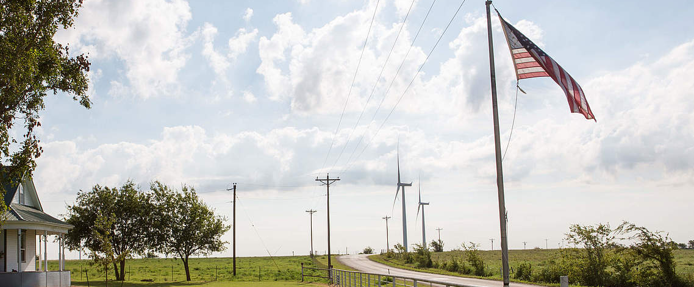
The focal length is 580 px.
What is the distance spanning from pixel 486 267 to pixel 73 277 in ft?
124

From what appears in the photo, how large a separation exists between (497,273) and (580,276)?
49.5 feet

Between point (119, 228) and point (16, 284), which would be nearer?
point (16, 284)

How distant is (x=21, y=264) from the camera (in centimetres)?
3184

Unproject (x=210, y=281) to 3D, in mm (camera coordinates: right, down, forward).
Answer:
(-10955, 11025, 45992)

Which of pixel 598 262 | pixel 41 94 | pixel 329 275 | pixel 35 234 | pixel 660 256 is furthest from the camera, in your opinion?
pixel 329 275

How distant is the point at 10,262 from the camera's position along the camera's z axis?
31983 mm

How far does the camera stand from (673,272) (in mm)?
24465

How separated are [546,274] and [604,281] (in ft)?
19.0

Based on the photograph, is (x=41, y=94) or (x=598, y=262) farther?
(x=598, y=262)

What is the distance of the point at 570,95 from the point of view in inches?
463

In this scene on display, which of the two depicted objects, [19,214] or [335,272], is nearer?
[19,214]

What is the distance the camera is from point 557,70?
11805 millimetres

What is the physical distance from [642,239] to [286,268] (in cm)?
5266

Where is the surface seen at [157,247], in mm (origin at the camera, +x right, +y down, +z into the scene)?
(-15487, 8500, 46808)

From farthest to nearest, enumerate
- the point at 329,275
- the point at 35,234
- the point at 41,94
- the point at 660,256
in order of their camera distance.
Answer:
1. the point at 329,275
2. the point at 35,234
3. the point at 660,256
4. the point at 41,94

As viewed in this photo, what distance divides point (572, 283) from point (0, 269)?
30740 millimetres

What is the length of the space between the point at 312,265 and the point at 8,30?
52.2 m

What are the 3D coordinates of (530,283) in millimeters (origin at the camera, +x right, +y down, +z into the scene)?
(10567, 8091, 33418)

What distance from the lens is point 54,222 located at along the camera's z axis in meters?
34.0

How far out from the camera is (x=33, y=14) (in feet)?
54.6

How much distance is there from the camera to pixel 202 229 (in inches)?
1860

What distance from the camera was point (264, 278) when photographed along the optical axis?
51.2 m
